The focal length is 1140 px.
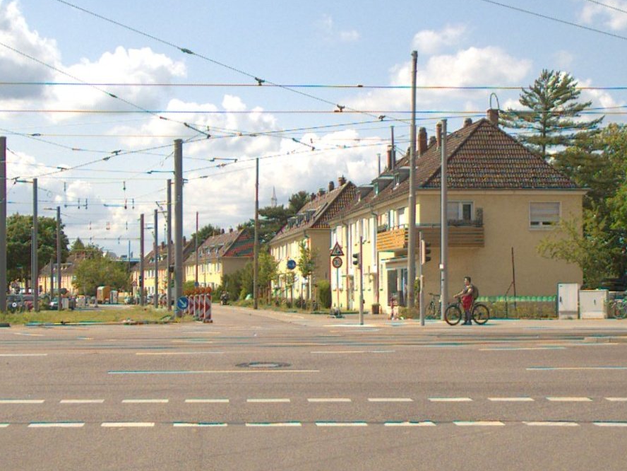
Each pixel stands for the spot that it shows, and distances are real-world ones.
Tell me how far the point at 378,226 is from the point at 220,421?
58557mm

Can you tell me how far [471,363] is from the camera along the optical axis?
56.6ft

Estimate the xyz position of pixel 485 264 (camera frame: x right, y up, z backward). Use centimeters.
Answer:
(901, -142, -5982)

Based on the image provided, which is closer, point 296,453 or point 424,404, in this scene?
point 296,453

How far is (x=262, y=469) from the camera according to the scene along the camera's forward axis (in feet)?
29.0

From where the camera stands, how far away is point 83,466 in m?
8.94

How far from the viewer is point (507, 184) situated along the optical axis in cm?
6017

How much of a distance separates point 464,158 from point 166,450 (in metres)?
52.7

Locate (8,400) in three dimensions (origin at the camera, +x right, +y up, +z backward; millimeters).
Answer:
(-3454, -1777, -12827)

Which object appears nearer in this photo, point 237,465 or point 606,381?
point 237,465

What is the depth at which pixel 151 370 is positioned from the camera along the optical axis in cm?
1619

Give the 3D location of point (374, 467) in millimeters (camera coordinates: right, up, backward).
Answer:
(484, -1747, -8980)

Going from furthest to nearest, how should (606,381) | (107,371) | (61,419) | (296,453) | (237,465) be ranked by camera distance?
(107,371) > (606,381) > (61,419) > (296,453) > (237,465)

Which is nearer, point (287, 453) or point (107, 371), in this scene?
point (287, 453)

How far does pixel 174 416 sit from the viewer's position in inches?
456

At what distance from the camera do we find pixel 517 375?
15479 mm

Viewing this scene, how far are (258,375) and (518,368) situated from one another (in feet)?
12.4

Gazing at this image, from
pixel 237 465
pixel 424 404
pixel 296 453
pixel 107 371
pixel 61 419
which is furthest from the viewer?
pixel 107 371

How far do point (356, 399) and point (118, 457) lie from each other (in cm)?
443

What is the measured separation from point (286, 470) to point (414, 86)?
46853 mm

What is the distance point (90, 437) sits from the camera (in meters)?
10.3

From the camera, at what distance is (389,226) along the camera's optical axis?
6717 centimetres

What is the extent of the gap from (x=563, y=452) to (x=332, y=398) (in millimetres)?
3886
